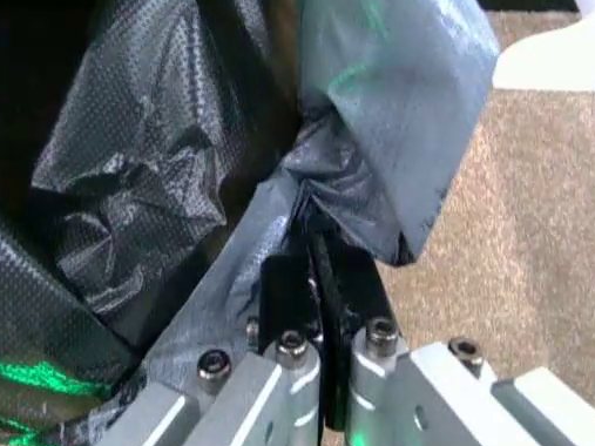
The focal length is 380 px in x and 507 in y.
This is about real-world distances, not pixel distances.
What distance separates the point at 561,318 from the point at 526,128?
0.610 feet

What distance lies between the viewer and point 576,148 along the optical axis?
0.494 m

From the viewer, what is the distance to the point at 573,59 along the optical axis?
49.8 centimetres

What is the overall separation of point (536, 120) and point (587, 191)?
8.6cm

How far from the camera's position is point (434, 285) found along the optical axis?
0.403 meters

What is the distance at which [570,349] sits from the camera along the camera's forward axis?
1.292 feet

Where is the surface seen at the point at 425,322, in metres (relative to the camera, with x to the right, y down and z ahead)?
(0.126, 0.074, 0.387)

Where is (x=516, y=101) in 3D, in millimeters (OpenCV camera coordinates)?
(280, -116, 511)

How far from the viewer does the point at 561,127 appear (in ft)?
1.655

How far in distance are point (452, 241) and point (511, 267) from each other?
64mm

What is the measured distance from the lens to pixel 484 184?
1.502ft

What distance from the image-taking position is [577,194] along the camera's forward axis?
1.538 feet

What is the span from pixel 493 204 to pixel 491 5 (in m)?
0.245

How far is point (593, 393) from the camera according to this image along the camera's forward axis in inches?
14.94

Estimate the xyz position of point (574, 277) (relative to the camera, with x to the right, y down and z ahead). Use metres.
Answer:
(0.295, 0.044, 0.426)

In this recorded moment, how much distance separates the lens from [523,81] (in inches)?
20.22
